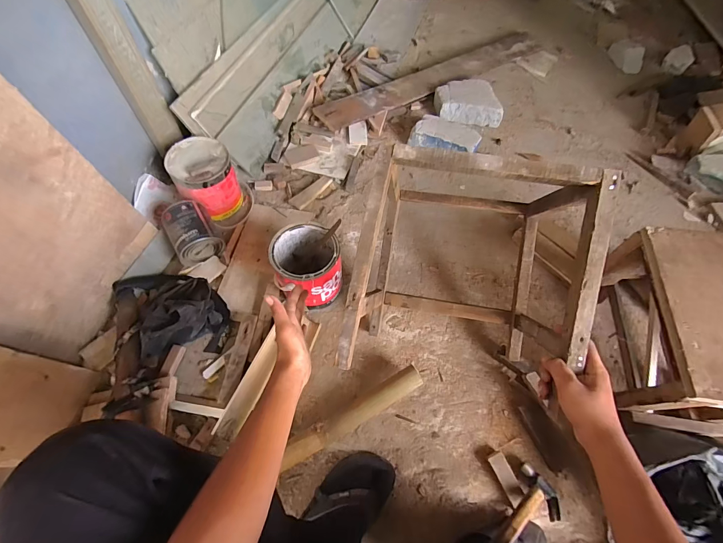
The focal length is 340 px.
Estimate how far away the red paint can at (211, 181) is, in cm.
91.0
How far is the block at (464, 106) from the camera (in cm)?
117.8
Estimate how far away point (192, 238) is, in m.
0.802
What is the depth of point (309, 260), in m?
0.721
